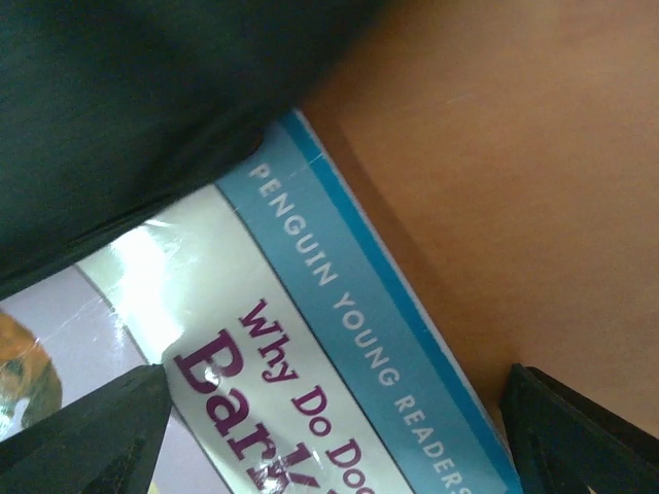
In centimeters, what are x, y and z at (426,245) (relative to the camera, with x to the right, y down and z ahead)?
(2.1, 0.0, 8.8)

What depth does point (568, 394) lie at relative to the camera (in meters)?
0.077

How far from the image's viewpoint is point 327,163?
8.4 centimetres

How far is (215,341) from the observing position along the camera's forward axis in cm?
9.6

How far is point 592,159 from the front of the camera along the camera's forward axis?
3.20 inches

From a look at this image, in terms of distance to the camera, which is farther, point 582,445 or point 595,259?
point 595,259

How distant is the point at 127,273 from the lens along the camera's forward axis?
9.5cm

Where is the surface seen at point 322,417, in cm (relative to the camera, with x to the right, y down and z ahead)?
(-0.2, 4.1, 9.6)

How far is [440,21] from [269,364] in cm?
8.3

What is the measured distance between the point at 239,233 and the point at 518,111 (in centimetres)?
6.4

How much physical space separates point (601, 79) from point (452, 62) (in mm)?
29

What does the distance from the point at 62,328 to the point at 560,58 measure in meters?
0.129

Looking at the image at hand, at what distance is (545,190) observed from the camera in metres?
0.084

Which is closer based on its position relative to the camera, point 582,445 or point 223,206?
point 582,445

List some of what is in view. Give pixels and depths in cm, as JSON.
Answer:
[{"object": "wooden table", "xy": [515, 155], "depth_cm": 8.3}]

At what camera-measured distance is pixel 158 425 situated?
0.089 meters

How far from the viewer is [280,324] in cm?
9.3
